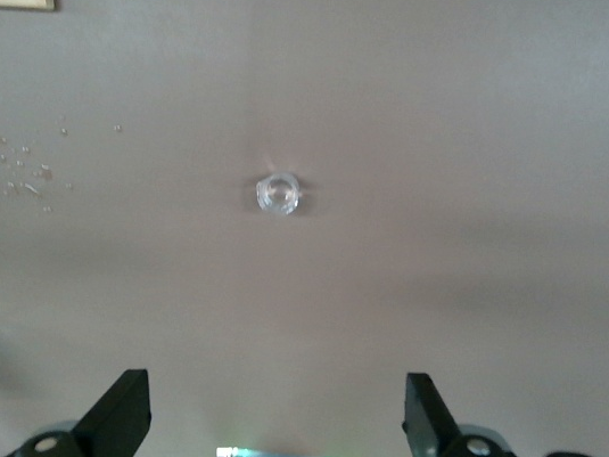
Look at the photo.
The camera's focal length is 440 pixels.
the spot at pixel (x=585, y=196) depth:
0.56 m.
which farther the spot at pixel (x=346, y=30) or the spot at pixel (x=486, y=453):
The spot at pixel (x=346, y=30).
straight-line distance the spot at pixel (x=552, y=385) to the spot at pixel (x=54, y=67):
0.82 m.
dist the spot at pixel (x=403, y=138) to the spot at pixel (x=0, y=439):
0.79 m.
measured depth of the spot at pixel (x=552, y=385):
0.65 m.
the spot at pixel (x=54, y=67) range from camera:
0.55 m.
measured depth of the spot at pixel (x=403, y=138):
0.56 m.
depth of the spot at pixel (x=0, y=439):
0.72 m.
